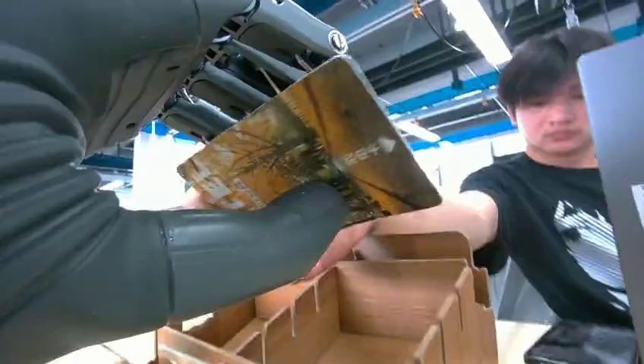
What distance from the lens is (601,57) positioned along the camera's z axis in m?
0.191

